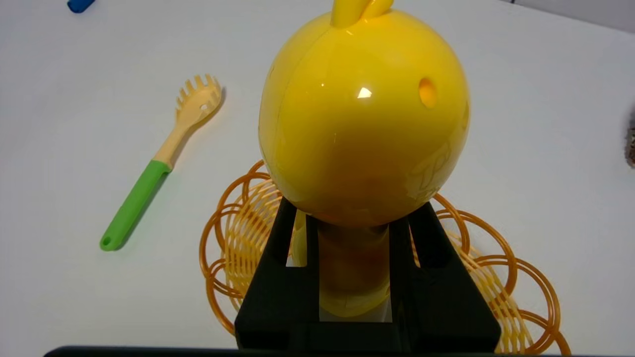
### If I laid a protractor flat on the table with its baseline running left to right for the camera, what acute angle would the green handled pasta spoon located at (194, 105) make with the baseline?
about 79 deg

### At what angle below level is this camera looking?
about 55 deg

